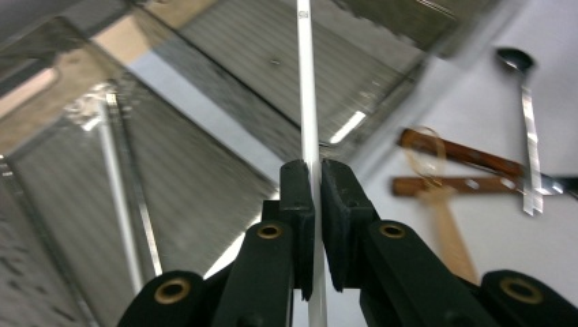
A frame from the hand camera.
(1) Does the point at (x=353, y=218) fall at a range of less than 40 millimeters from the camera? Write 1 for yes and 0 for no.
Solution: 0
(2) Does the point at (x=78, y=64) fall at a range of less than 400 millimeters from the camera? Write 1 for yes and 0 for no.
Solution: 1
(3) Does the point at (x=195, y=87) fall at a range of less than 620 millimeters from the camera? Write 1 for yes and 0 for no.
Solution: 1
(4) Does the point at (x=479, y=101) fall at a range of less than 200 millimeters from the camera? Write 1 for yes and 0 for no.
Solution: 0
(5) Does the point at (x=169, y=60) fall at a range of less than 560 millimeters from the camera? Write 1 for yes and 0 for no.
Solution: 1
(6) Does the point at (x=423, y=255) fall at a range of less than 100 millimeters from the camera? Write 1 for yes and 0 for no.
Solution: 1
